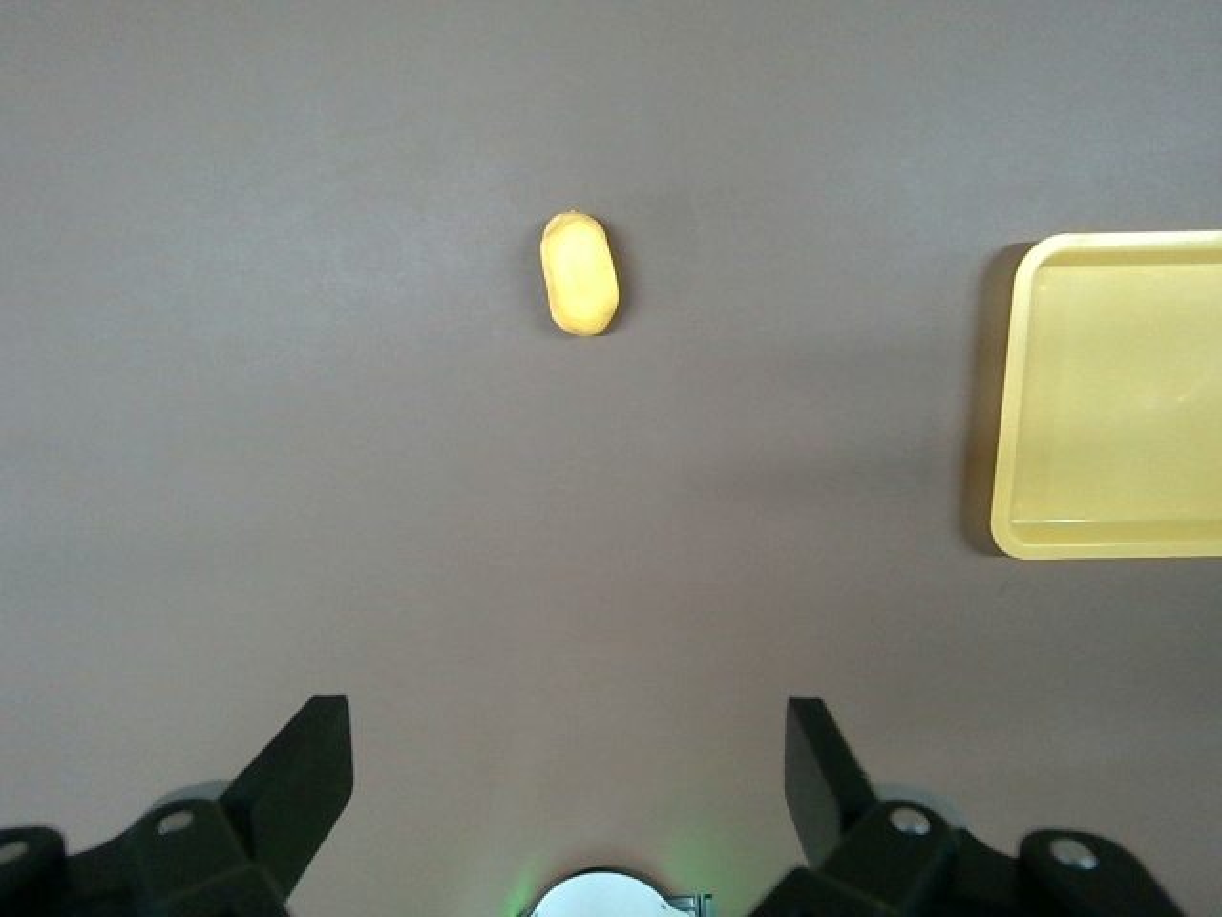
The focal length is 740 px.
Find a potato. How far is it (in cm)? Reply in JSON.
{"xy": [577, 276], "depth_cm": 54.6}
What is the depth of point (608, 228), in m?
0.587
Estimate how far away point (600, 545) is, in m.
0.640
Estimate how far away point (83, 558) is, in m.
0.656
